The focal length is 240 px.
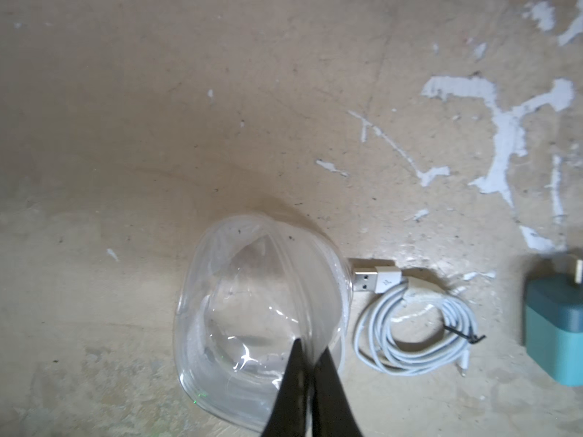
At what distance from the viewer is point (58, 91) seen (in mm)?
132

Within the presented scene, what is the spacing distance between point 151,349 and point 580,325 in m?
0.232

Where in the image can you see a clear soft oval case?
(248, 298)

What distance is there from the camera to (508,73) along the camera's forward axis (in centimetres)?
10.9

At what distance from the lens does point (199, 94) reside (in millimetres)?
126

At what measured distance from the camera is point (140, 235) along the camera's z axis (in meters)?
0.146

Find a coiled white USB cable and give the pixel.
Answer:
[411, 329]

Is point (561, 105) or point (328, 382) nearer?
point (328, 382)

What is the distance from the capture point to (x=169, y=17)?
12.0cm

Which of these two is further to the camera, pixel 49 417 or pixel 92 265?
pixel 49 417

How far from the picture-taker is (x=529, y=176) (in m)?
0.118

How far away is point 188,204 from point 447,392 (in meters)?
0.192

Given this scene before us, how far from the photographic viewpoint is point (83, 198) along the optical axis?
144 mm

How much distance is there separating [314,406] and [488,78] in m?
0.149

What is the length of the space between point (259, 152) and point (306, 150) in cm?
2.5

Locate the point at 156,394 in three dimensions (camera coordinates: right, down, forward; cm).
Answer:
(-8.9, 10.9, 17.1)

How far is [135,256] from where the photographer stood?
0.149 metres

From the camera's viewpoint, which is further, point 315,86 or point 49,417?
point 49,417

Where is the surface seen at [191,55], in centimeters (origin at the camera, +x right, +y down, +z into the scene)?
(-4.8, -7.5, 12.2)
